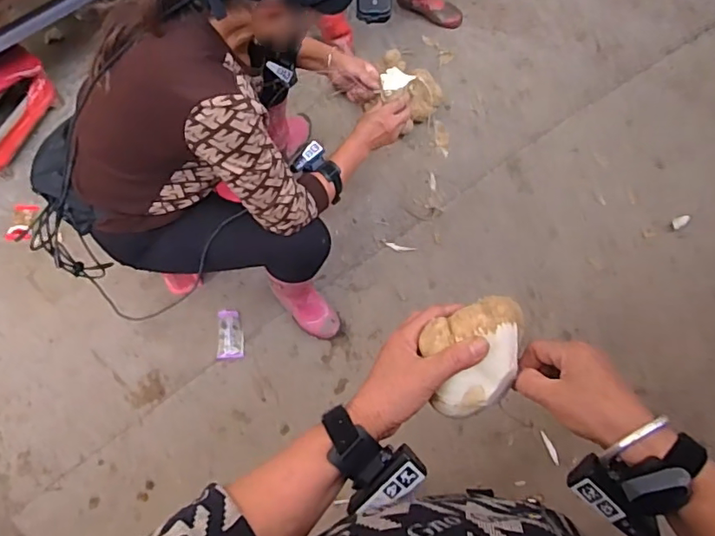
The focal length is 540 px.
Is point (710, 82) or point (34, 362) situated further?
point (710, 82)

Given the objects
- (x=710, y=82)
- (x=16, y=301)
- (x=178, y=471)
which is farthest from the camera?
(x=710, y=82)

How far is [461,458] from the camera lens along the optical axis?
4.254 feet

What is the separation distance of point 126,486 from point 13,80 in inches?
43.51

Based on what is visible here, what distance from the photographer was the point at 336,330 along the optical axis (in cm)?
137.1

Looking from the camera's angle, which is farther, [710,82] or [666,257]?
[710,82]

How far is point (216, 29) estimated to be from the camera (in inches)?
30.76

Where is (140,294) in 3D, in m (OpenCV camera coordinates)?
(-0.572, 0.070, 1.427)

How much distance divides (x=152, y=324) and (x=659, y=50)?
1732mm

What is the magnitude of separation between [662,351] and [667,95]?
2.655 ft

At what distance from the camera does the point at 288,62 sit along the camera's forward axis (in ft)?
3.635

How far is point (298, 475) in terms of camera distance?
41.2 cm

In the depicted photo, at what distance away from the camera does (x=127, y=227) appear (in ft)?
3.354

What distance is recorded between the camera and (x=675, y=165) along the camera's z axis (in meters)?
1.563

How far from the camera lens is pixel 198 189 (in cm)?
101.2

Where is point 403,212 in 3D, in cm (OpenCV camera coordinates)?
(12.6, -15.3, 150.6)

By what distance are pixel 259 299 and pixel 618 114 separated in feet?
3.884

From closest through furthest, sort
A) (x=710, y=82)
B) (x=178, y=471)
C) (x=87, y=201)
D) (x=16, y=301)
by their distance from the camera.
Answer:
(x=87, y=201), (x=178, y=471), (x=16, y=301), (x=710, y=82)

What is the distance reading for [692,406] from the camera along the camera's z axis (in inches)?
52.79

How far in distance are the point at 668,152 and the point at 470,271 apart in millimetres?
699

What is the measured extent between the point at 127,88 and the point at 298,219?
0.338 meters

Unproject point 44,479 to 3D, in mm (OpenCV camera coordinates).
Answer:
(-728, 492, 1264)
